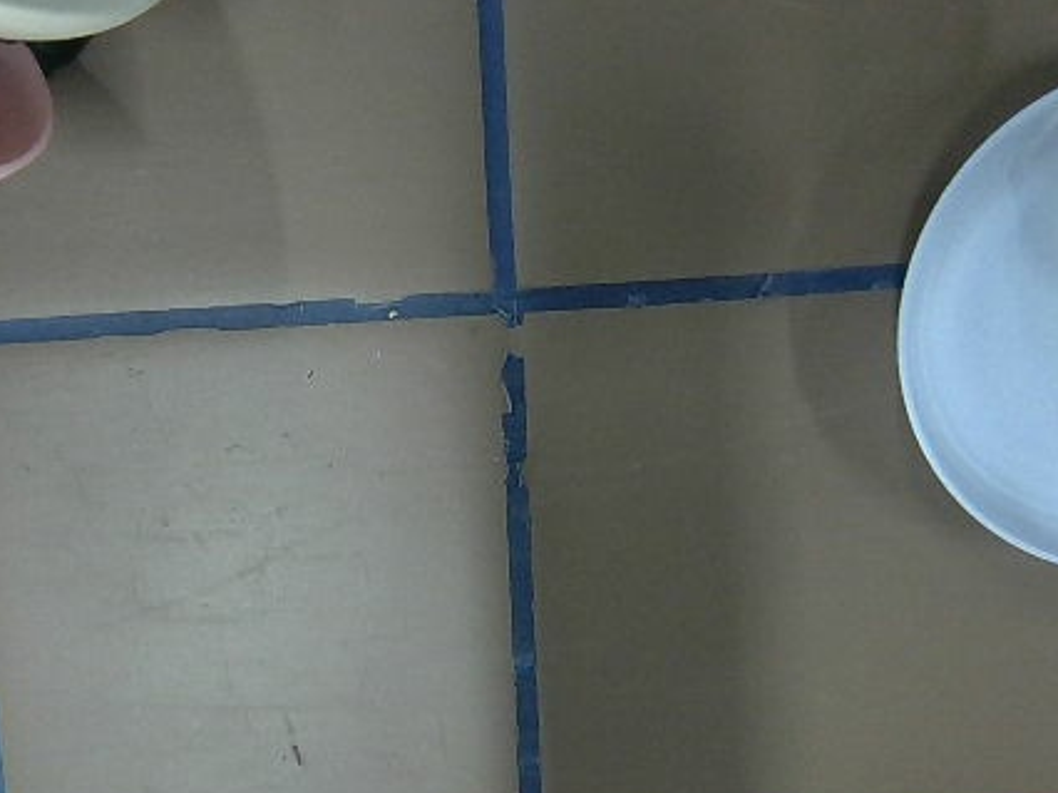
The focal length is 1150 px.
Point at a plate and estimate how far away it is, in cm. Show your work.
Location: (1041, 396)
Edge pixels: (1040, 100), (1040, 555)
Apparent span = 555 - 100 = 455 px
Actual span ≈ 17.9 cm
Distance = focal length × actual span / apparent span = 1150 × 17.9 / 455 = 45.2 cm
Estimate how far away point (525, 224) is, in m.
0.473
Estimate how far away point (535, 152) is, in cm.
46.8
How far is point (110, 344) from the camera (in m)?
0.486
